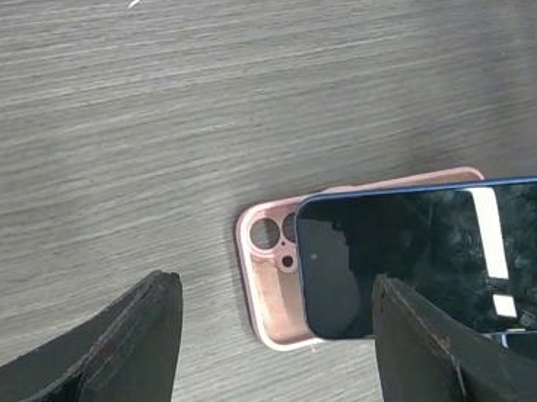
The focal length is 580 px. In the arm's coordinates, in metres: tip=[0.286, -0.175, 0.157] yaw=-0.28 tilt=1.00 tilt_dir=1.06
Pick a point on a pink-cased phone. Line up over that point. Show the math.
Pink-cased phone: at (266, 245)
Going straight down, the gripper lands at: (184, 279)
Error right in the image ≈ 0.042 m
Error up in the image ≈ 0.016 m
Image right, in the arm's axes = (cos(yaw), sin(yaw)) = (cos(-0.28), sin(-0.28)) = (0.961, -0.276)
Image up, in the arm's axes = (-sin(yaw), cos(yaw)) = (0.276, 0.961)
Move = error right × image right + error up × image up = 0.042 × (0.961, -0.276) + 0.016 × (0.276, 0.961) = (0.045, 0.004) m
New position = tip + move = (0.286, -0.175) + (0.045, 0.004) = (0.331, -0.171) m
Distance to move = √(0.045² + 0.004²) = 0.045 m
Lined up to begin with (within 0.02 m)? 0.045 ≥ 0.02, so no
